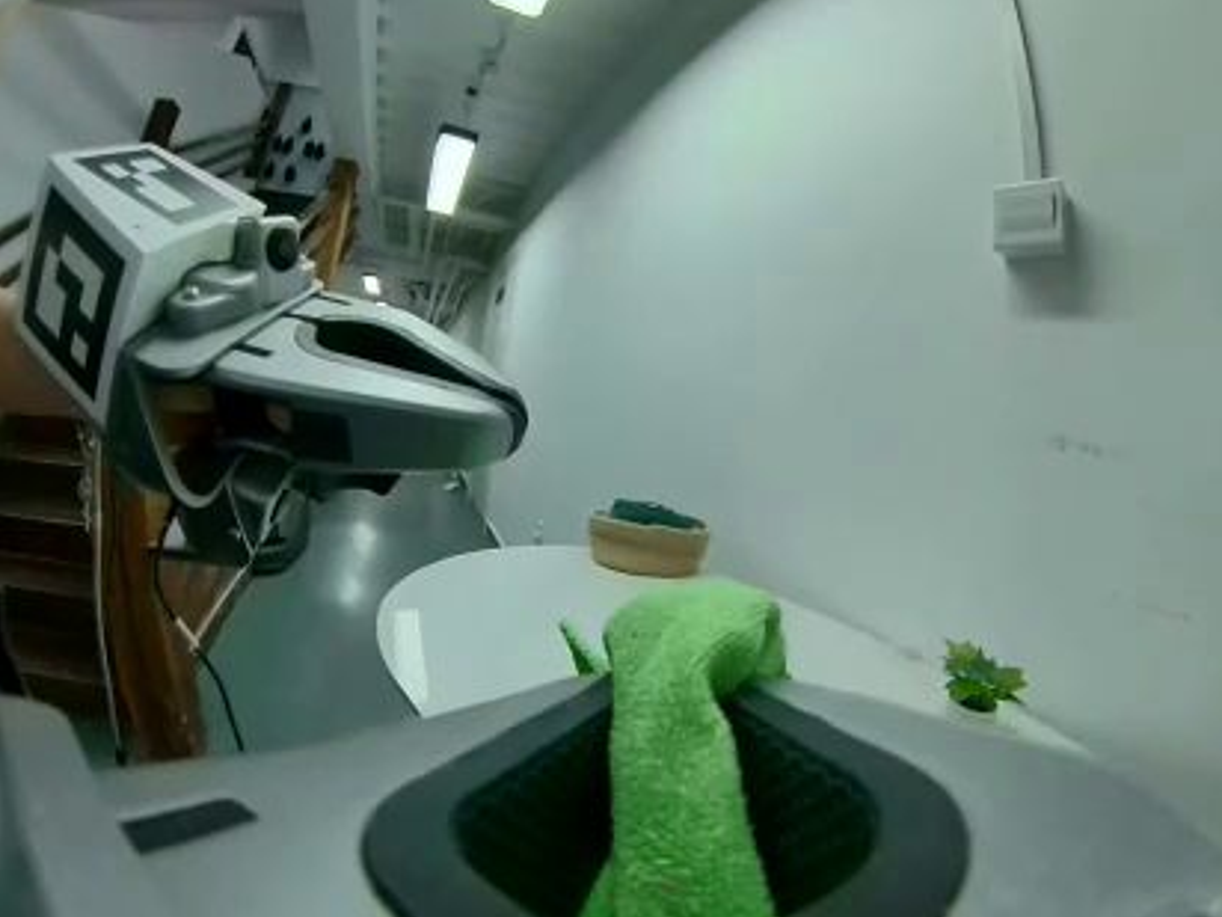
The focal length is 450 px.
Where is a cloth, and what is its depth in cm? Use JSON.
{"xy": [680, 832], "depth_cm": 6.4}
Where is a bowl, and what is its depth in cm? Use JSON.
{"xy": [648, 532], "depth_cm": 74.2}
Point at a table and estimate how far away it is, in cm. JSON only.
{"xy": [484, 595], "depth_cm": 58.5}
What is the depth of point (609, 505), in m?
1.388
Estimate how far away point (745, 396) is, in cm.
88.5
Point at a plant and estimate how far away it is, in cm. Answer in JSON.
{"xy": [980, 675], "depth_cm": 36.2}
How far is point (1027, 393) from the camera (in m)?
0.449
